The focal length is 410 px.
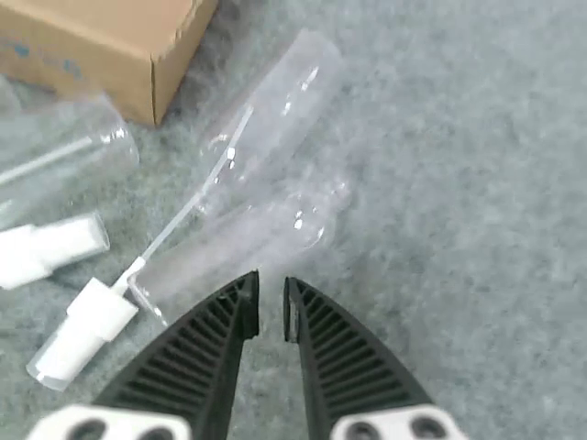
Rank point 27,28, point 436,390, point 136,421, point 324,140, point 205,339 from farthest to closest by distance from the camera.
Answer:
point 324,140, point 436,390, point 27,28, point 205,339, point 136,421

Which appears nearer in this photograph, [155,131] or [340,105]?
[155,131]

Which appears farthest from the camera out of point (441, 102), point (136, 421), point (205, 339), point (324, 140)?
point (441, 102)

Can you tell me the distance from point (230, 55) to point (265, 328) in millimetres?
176

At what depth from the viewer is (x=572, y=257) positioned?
0.924 feet

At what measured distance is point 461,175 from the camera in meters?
0.285

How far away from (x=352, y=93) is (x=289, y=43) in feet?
0.186

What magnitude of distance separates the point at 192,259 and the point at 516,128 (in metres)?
0.263

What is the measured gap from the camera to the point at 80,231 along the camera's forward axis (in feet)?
0.595

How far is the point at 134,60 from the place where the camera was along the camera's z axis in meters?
0.182

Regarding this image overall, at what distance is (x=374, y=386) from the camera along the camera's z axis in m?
0.086

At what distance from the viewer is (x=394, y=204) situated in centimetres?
25.7

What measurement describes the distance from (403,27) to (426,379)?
26.5 cm

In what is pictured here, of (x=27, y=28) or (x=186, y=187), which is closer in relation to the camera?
(x=27, y=28)

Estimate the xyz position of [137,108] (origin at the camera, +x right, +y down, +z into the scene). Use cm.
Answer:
(-8.5, -5.7, 21.3)

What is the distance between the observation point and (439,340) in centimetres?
22.7

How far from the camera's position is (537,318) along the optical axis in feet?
0.826

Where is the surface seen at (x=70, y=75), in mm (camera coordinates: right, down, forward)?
(-110, -69, 197)

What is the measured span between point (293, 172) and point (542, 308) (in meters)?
0.174

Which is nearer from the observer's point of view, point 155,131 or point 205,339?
point 205,339

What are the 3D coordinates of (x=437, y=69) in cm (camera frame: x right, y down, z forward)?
(10.5, -11.8, 32.3)

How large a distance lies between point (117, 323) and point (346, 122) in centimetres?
18.2

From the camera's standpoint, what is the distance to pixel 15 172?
205 millimetres
